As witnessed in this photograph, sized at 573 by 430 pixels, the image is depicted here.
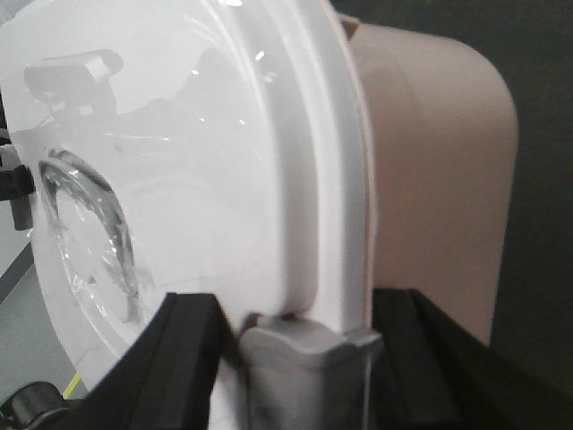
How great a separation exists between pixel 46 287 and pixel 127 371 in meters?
0.26

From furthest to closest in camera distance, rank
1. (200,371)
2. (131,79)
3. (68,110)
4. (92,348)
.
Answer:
(92,348)
(68,110)
(131,79)
(200,371)

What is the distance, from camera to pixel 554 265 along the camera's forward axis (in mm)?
322

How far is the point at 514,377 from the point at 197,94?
0.09m

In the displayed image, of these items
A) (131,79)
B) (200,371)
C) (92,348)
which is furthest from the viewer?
(92,348)

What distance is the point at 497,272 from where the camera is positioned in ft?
0.53

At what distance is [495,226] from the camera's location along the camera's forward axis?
147 millimetres

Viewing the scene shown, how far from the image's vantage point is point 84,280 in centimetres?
22.1

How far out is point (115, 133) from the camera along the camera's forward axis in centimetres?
13.9

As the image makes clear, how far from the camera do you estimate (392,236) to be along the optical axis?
0.369 ft

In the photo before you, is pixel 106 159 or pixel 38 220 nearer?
pixel 106 159

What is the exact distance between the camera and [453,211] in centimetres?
12.7

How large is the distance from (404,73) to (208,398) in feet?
0.30

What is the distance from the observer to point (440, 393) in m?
0.08

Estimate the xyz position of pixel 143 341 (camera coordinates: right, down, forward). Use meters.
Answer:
(-0.029, 0.028, 0.089)

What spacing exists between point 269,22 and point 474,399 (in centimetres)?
8.0

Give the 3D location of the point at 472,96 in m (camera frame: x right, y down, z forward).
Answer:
(0.052, -0.030, 0.126)

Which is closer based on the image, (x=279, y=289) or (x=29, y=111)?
(x=279, y=289)

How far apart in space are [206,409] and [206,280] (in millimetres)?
37

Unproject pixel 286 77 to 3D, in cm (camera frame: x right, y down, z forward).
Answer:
(0.0, -2.5, 9.1)

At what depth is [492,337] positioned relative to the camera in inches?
13.36

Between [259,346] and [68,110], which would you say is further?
[68,110]

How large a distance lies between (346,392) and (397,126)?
0.06m
